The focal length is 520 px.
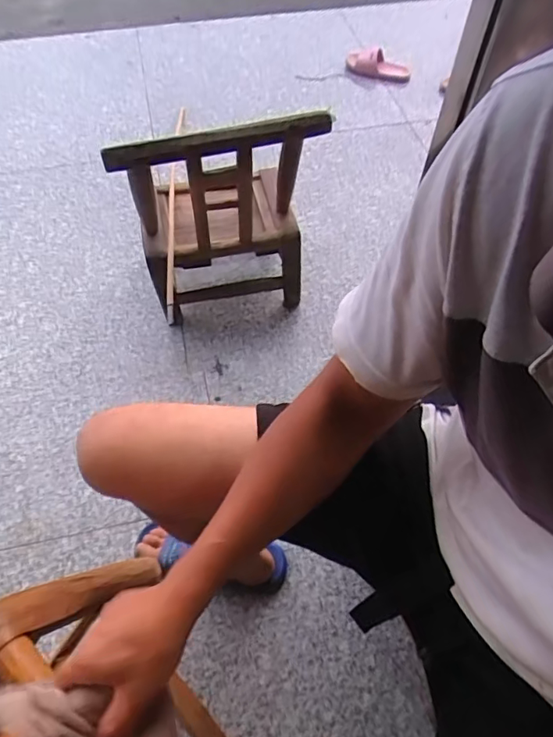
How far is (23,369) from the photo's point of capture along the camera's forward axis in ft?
3.570

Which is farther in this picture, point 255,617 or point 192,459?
point 255,617

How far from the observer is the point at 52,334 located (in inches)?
44.74

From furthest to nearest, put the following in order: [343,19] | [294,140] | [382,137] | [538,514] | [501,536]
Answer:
[343,19] > [382,137] > [294,140] > [501,536] > [538,514]

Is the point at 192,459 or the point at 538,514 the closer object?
the point at 538,514

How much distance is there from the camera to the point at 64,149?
4.692ft

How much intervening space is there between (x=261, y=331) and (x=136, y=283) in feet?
1.062

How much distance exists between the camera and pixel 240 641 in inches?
32.03

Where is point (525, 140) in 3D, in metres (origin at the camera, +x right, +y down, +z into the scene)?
(0.114, -0.105, 0.237)

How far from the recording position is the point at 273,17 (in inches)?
69.42

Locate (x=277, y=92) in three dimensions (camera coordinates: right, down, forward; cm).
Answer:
(0.4, -84.3, 157.8)

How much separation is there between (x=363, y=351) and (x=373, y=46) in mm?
1626

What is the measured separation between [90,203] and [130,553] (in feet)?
2.976

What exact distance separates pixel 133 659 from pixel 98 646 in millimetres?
30

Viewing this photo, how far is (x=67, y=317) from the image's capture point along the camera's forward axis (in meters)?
1.160

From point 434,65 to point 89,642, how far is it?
1.772m

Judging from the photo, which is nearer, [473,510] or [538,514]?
[538,514]

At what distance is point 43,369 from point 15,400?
85mm

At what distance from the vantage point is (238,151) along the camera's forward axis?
770mm

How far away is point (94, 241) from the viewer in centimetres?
127.3

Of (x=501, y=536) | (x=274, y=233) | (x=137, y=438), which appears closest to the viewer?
(x=501, y=536)

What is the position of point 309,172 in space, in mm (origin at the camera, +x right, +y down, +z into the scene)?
(88, -520, 1375)

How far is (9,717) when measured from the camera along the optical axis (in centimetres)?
39.9
